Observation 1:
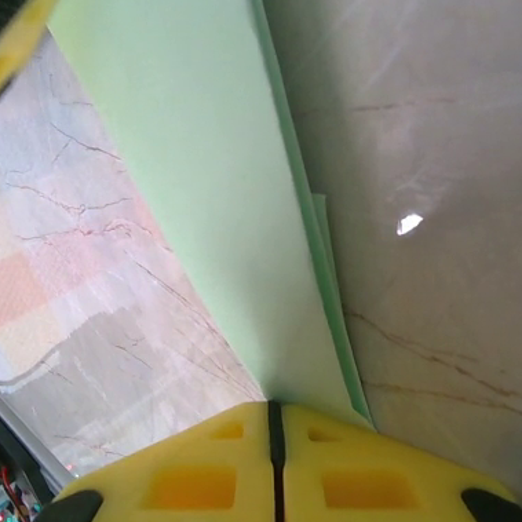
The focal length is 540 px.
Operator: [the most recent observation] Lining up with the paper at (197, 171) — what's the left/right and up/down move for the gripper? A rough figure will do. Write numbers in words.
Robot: Zero inches left and two inches up
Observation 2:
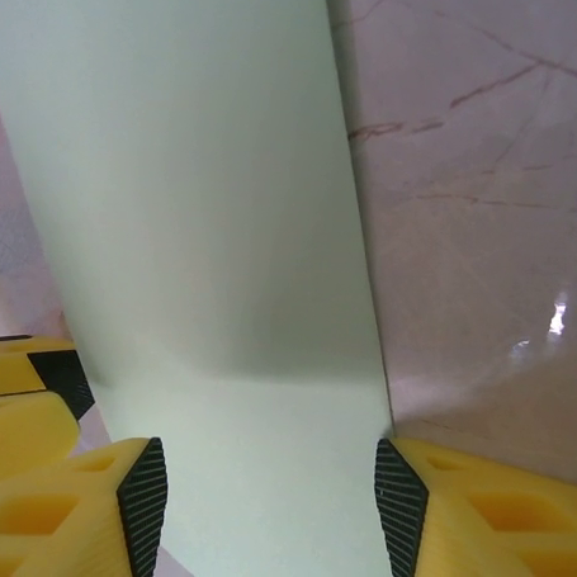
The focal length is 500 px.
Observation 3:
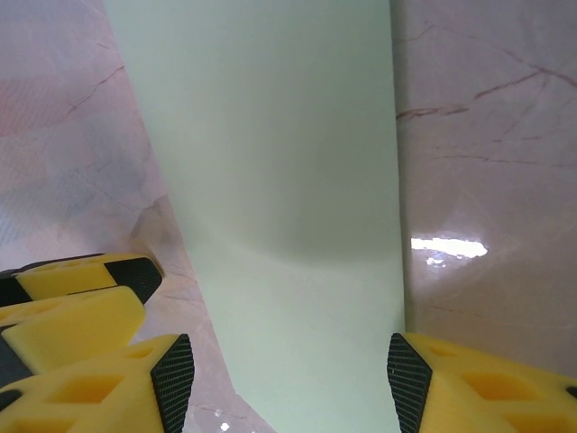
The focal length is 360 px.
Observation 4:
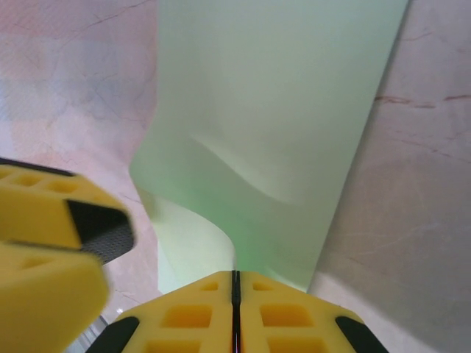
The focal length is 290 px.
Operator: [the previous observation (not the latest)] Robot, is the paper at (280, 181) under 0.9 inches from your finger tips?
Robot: No
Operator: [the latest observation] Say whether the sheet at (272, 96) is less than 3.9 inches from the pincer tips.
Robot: Yes
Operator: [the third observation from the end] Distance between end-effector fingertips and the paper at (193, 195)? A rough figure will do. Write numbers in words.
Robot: Two inches
